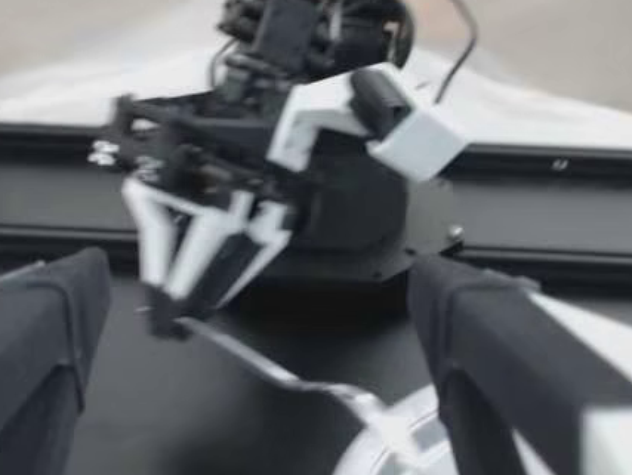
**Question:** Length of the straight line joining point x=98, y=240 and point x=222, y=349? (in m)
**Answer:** 0.141 meters.

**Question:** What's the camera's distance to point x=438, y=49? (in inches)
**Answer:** 38.3 inches.

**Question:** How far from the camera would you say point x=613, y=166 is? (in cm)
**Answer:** 81.9 centimeters.

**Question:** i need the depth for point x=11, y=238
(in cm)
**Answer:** 65.5 centimeters.

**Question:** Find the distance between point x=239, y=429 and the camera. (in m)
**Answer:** 0.512 meters.

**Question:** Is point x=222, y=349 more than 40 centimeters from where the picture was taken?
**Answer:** Yes.

